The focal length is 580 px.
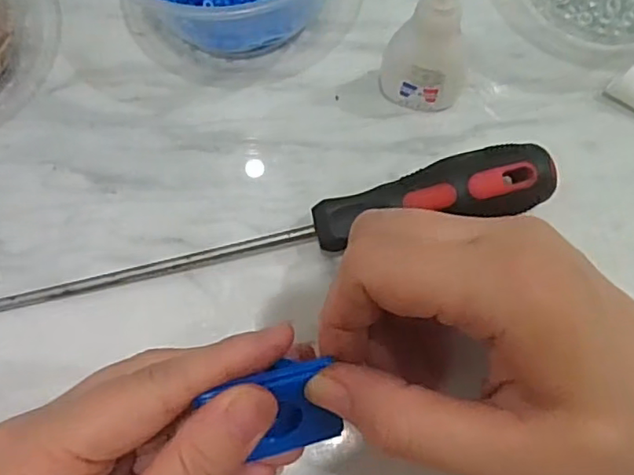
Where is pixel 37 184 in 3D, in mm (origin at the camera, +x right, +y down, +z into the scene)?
(-124, -23, 256)

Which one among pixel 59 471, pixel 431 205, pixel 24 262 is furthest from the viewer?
pixel 24 262

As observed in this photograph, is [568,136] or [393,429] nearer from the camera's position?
[393,429]

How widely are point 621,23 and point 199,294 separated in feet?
0.736

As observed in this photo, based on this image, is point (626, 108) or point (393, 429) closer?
point (393, 429)

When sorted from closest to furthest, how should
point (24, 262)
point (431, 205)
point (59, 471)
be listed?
1. point (59, 471)
2. point (431, 205)
3. point (24, 262)

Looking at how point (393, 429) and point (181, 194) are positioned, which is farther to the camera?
point (181, 194)

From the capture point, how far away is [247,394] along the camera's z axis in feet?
0.563

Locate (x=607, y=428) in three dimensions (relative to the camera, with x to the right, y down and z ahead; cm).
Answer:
(7.7, 5.1, 15.7)

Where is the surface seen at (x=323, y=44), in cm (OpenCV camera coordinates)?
(0.3, -9.1, 27.2)

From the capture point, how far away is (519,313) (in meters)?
0.154

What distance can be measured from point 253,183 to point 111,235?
0.211 ft

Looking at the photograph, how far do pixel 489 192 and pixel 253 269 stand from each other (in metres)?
0.100

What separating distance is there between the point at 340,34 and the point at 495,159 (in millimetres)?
101

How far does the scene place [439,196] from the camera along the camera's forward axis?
8.66 inches

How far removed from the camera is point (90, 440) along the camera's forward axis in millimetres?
163

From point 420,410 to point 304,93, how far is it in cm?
15.6

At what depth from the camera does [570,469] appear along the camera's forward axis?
6.27 inches

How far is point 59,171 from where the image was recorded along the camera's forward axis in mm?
258

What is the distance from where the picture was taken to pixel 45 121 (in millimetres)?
265

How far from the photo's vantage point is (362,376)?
172 millimetres

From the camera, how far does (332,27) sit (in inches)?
10.79

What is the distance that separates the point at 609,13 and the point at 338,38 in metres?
0.124
